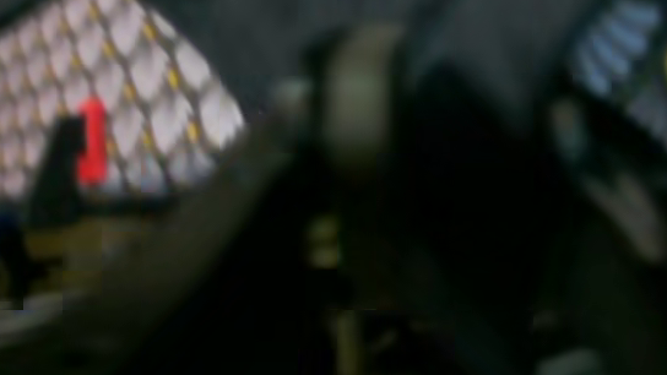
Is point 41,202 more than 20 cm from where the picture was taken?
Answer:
yes
